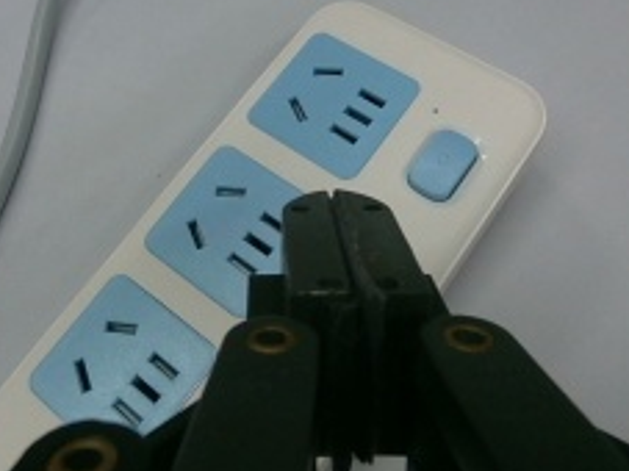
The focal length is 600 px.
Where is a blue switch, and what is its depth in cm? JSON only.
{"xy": [447, 156], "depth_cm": 14.7}
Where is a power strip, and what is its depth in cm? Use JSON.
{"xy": [375, 114], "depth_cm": 15.5}
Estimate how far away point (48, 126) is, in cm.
20.5
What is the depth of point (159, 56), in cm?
21.0
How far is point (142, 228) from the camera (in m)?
0.152
